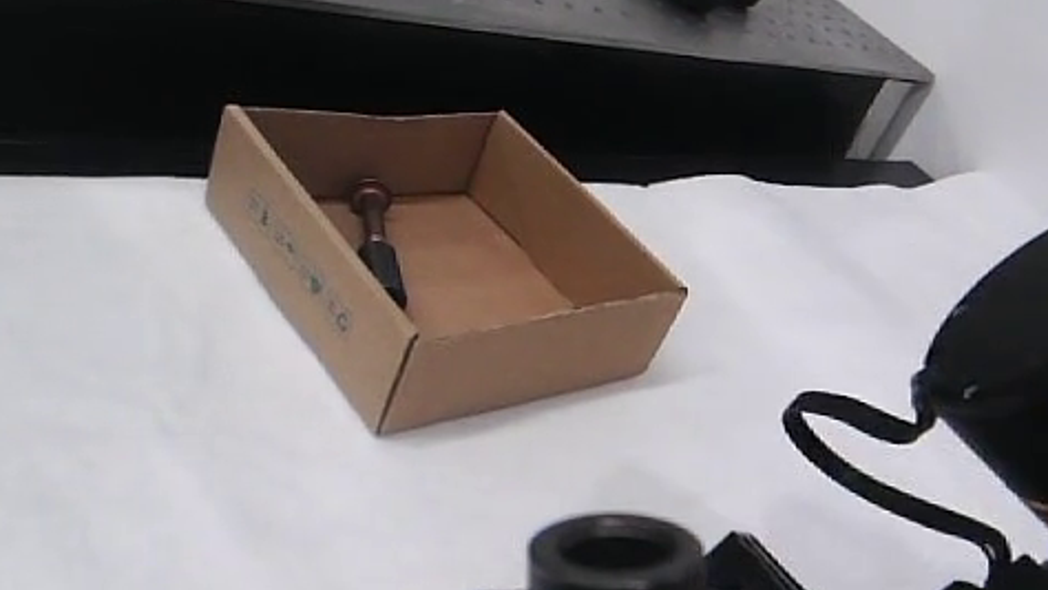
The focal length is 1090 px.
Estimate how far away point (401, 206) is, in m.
0.529
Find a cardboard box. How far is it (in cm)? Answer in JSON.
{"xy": [469, 175], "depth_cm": 55.5}
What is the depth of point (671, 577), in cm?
10.3
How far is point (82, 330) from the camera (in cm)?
38.8
